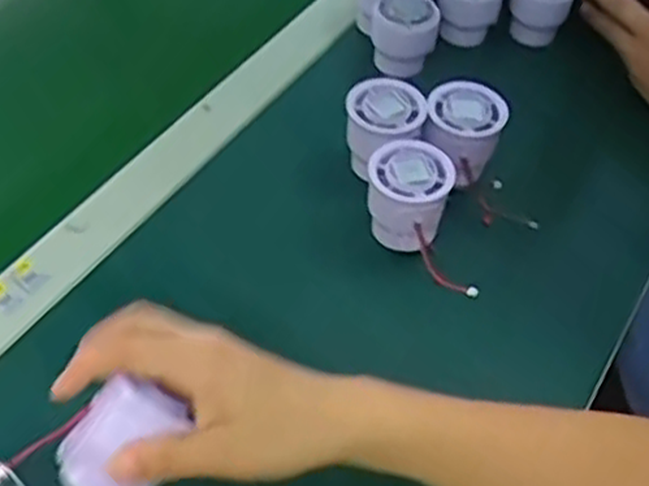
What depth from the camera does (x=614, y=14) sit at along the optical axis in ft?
2.135

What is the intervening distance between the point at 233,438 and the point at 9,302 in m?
0.205

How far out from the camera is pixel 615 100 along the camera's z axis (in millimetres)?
674

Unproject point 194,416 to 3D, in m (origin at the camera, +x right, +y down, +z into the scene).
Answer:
(-0.058, 0.077, 0.380)

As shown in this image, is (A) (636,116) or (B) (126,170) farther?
(A) (636,116)

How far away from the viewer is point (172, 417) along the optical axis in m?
0.378

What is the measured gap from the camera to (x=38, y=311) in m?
0.514

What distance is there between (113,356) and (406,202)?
212mm

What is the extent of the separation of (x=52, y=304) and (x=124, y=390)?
16.2cm

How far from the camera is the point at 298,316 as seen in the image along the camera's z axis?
1.951 ft

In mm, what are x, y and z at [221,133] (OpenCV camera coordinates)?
(-76, -81, 632)

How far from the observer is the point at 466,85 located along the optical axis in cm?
57.5

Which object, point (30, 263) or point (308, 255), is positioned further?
point (308, 255)

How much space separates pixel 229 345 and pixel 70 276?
0.574 feet

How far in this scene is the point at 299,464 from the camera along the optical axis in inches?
15.40

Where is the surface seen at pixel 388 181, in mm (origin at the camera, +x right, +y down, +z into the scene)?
(39, -38, 525)

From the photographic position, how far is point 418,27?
0.624 meters

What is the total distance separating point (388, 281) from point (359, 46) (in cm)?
21.9

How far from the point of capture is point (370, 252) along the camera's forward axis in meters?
0.588

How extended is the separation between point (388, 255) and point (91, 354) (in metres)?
0.246

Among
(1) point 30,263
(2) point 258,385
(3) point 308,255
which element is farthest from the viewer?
(3) point 308,255

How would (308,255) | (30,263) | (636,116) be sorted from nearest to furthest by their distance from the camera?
(30,263)
(308,255)
(636,116)

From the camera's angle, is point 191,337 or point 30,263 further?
point 30,263
